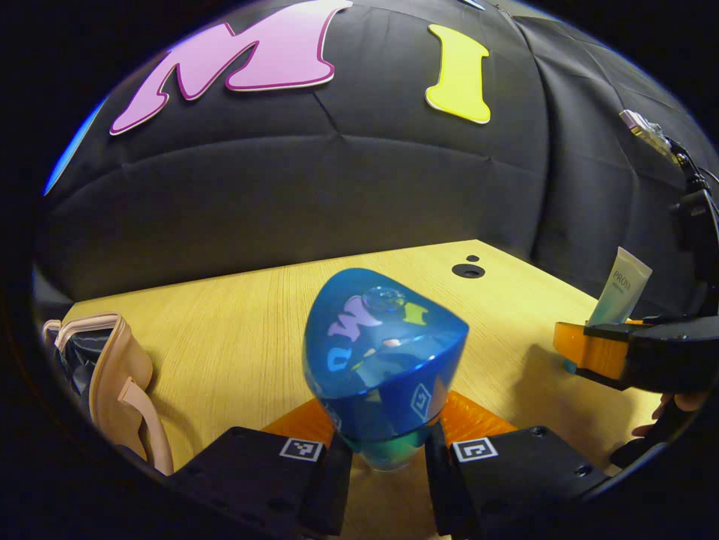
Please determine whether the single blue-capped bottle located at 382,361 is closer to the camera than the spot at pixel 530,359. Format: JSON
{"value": true}
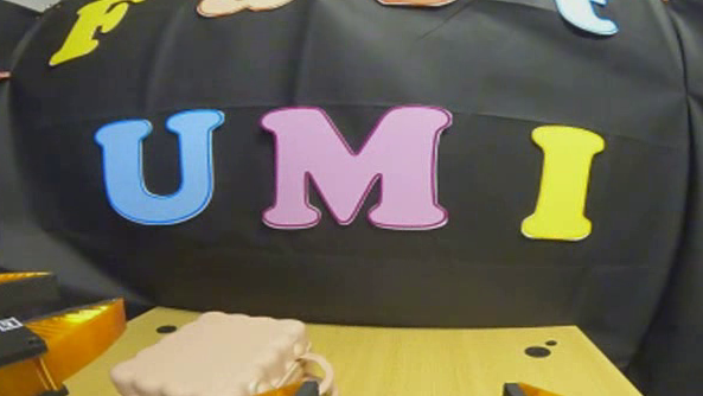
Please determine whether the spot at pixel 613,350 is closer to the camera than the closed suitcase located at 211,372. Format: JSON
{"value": false}
